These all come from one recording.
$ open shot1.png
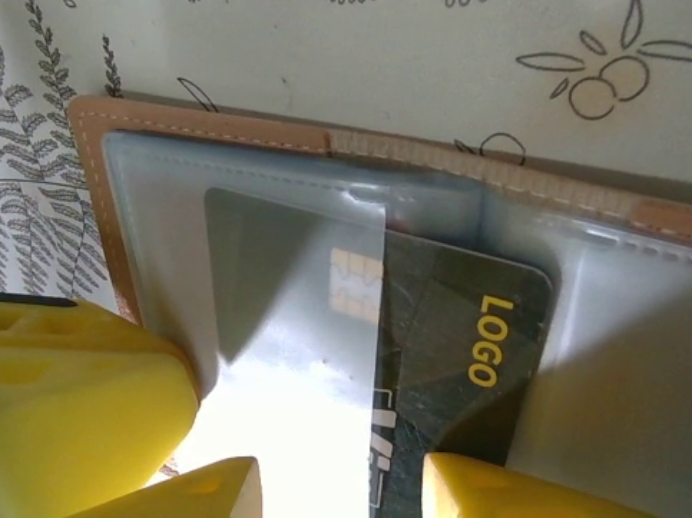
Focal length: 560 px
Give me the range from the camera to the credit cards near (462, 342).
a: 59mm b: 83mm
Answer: b
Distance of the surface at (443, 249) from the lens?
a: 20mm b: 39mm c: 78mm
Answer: c
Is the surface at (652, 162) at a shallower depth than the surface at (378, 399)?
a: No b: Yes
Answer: b
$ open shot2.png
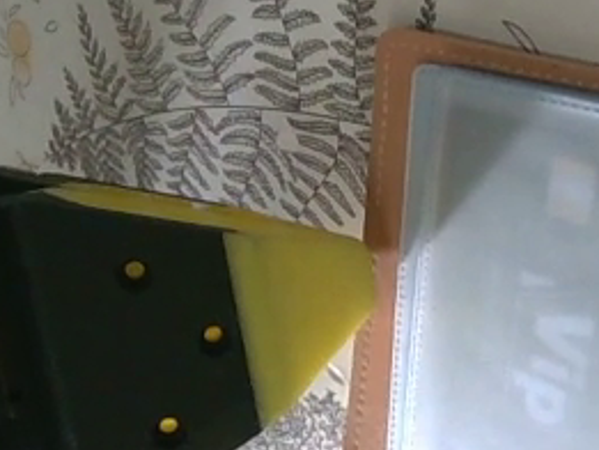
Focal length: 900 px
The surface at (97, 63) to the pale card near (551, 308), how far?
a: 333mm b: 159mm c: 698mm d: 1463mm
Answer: b
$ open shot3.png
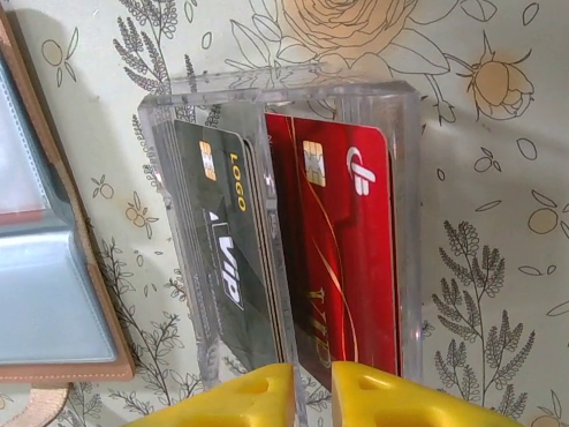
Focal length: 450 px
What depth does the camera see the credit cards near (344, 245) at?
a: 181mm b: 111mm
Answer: b
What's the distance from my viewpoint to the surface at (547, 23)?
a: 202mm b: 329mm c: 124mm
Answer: c
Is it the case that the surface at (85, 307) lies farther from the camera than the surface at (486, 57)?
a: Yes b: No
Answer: a
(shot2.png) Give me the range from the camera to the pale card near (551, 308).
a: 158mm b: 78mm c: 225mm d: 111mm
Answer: a
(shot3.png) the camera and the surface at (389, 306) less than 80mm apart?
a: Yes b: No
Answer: b
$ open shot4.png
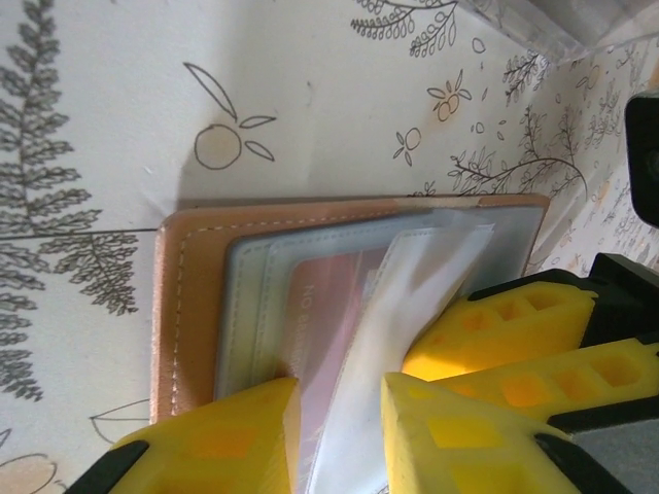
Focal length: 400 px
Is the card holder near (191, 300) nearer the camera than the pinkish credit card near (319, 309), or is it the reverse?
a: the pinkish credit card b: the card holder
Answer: b
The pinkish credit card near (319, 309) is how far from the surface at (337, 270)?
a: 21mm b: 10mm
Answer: b
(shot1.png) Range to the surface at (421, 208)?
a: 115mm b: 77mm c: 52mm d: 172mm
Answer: b
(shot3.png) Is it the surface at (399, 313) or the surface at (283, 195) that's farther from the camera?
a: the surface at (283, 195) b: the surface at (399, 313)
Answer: a
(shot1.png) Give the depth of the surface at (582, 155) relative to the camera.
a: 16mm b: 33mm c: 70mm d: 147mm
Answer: c
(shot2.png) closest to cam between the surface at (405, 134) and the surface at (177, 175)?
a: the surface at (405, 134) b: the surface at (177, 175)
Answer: a
